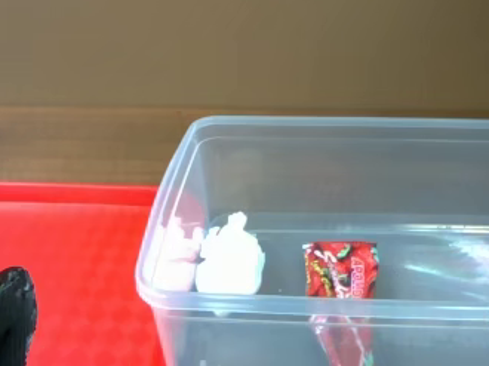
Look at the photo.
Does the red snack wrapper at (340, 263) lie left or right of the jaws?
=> Right
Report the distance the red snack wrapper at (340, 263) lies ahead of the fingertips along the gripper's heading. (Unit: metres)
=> 0.205 meters
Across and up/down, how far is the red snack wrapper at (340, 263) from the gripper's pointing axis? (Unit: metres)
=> Right: 0.054 meters / down: 0.174 meters
